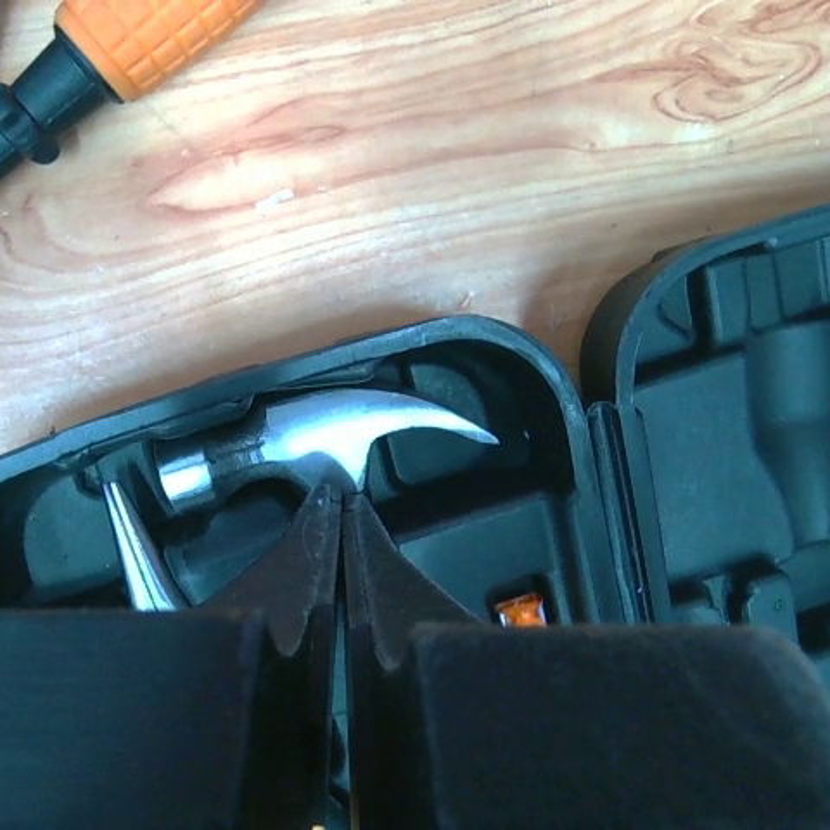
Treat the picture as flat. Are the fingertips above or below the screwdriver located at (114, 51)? Below.
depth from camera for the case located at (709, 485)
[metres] 0.170m.
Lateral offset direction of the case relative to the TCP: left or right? Right.
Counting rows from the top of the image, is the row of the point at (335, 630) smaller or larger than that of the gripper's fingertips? Larger.
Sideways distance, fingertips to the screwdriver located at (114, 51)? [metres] Left 0.045m.
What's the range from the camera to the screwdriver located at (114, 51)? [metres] 0.129m.
